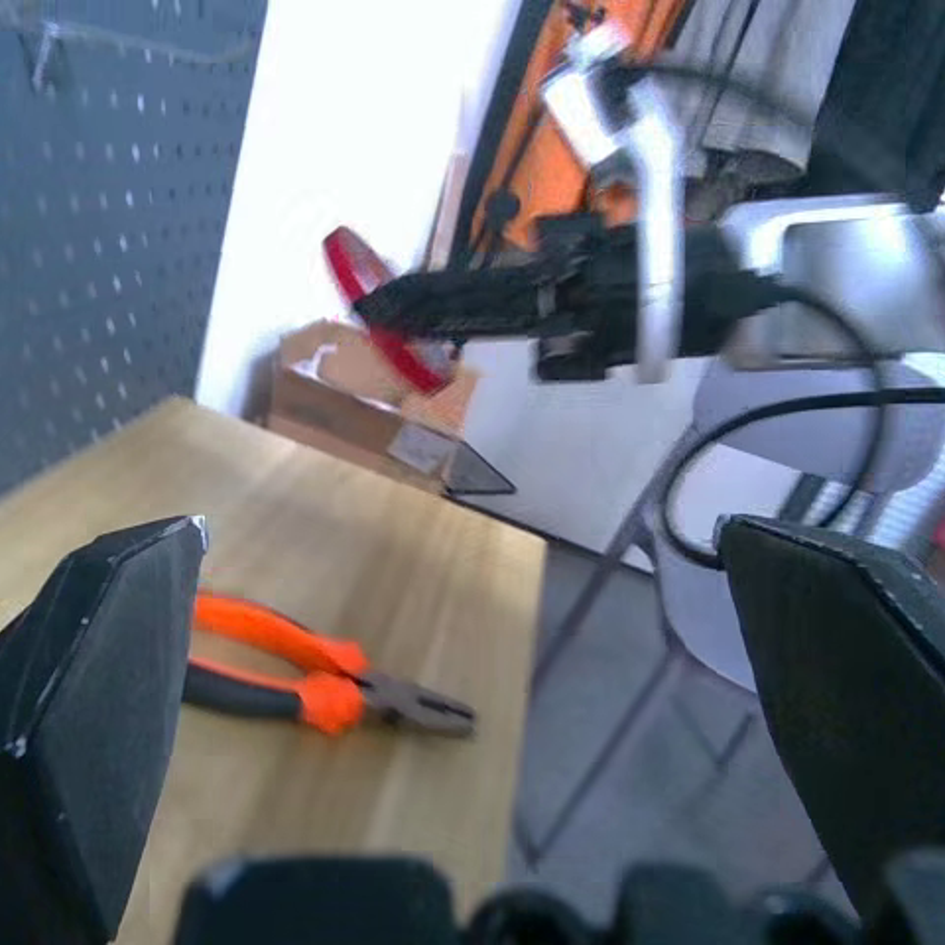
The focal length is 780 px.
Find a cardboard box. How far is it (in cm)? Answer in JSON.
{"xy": [337, 398], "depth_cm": 105.9}
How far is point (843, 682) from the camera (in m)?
0.077
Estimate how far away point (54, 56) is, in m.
0.320
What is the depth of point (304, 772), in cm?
31.5
